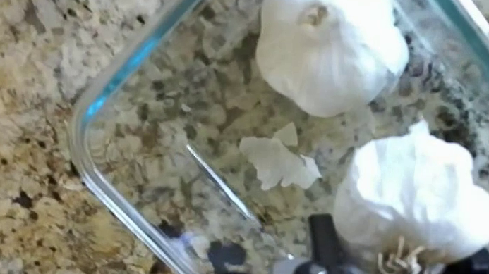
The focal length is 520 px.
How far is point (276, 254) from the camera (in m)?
0.296
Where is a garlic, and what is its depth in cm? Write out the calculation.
Location: (333, 53)
Endpoints: (256, 61), (394, 17)
Apparent size = sqrt((394 - 256)**2 + (61 - 17)**2) = 145 px
Real size ~ 6.0 cm
Depth = focal length * real size / apparent size = 520 * 6.0 / 145 = 21.5 cm
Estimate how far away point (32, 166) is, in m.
0.306
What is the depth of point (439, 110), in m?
0.249
